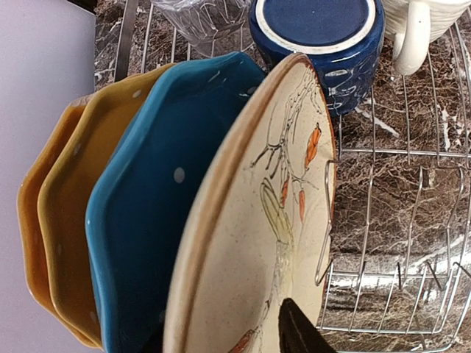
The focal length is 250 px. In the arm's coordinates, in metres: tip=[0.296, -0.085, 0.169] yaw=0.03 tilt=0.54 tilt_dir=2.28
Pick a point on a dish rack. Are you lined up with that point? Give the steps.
Dish rack: at (399, 298)
Where the gripper would land: (235, 311)
Gap right in the picture ≈ 0.121 m
Gap up in the picture ≈ -0.072 m, ignoring height (the point only appears above the landing spot because of the viewpoint)
Picture right, in the arm's axes = (cos(yaw), sin(yaw)) = (cos(0.03), sin(0.03)) = (1.000, 0.030)
Picture up, in the arm's axes = (-sin(yaw), cos(yaw)) = (-0.030, 1.000)
Move = gap right × picture right + gap up × picture up = 0.121 × (1.000, 0.030) + (-0.072) × (-0.030, 1.000) = (0.123, -0.068) m
New position = tip + move = (0.296, -0.085) + (0.123, -0.068) = (0.419, -0.153) m
Distance to move = √(0.123² + (-0.068)²) = 0.141 m
Lined up (within 0.02 m)? 0.141 ≥ 0.02, so no
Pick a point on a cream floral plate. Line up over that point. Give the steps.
Cream floral plate: at (249, 253)
Where the gripper would land: (235, 311)
Gap right in the picture ≈ 0.007 m
Gap up in the picture ≈ 0.027 m
Picture right, in the arm's axes = (cos(yaw), sin(yaw)) = (cos(0.03), sin(0.03)) = (1.000, 0.030)
Picture up, in the arm's axes = (-sin(yaw), cos(yaw)) = (-0.030, 1.000)
Move = gap right × picture right + gap up × picture up = 0.007 × (1.000, 0.030) + 0.027 × (-0.030, 1.000) = (0.006, 0.027) m
New position = tip + move = (0.296, -0.085) + (0.006, 0.027) = (0.302, -0.058) m
Distance to move = √(0.006² + 0.027²) = 0.028 m
Lined up before the move (within 0.02 m)? 0.028 ≥ 0.02, so no
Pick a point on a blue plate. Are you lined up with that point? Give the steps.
Blue plate: at (144, 191)
Where the gripper would land: (235, 311)
Gap right in the picture ≈ -0.019 m
Gap up in the picture ≈ 0.051 m
Picture right, in the arm's axes = (cos(yaw), sin(yaw)) = (cos(0.03), sin(0.03)) = (1.000, 0.030)
Picture up, in the arm's axes = (-sin(yaw), cos(yaw)) = (-0.030, 1.000)
Move = gap right × picture right + gap up × picture up = -0.019 × (1.000, 0.030) + 0.051 × (-0.030, 1.000) = (-0.021, 0.050) m
New position = tip + move = (0.296, -0.085) + (-0.021, 0.050) = (0.275, -0.035) m
Distance to move = √((-0.021)² + 0.050²) = 0.054 m
Lined up (within 0.02 m)? 0.054 ≥ 0.02, so no
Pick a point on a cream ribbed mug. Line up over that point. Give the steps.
Cream ribbed mug: at (416, 22)
Where the gripper would land: (235, 311)
Gap right in the picture ≈ 0.102 m
Gap up in the picture ≈ 0.146 m
Picture right, in the arm's axes = (cos(yaw), sin(yaw)) = (cos(0.03), sin(0.03)) = (1.000, 0.030)
Picture up, in the arm's axes = (-sin(yaw), cos(yaw)) = (-0.030, 1.000)
Move = gap right × picture right + gap up × picture up = 0.102 × (1.000, 0.030) + 0.146 × (-0.030, 1.000) = (0.098, 0.149) m
New position = tip + move = (0.296, -0.085) + (0.098, 0.149) = (0.394, 0.064) m
Distance to move = √(0.098² + 0.149²) = 0.178 m
Lined up before the move (within 0.02 m)? 0.178 ≥ 0.02, so no
